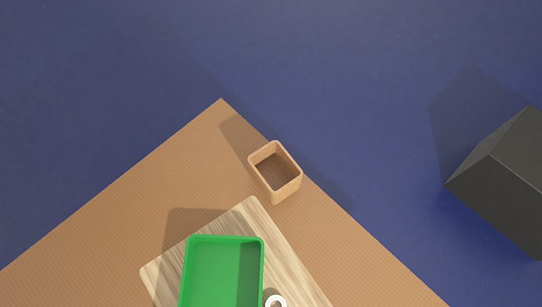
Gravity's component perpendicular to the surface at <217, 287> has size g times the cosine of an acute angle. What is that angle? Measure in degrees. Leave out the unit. 0
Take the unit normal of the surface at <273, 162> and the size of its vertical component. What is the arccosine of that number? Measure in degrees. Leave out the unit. 0
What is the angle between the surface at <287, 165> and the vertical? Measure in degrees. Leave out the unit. 1
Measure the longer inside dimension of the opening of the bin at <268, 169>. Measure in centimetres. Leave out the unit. 12.4
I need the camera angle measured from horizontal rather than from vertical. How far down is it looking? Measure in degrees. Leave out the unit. 66
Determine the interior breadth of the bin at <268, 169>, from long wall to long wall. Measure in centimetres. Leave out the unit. 9.5
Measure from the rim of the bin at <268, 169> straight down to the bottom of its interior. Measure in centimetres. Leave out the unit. 10.4
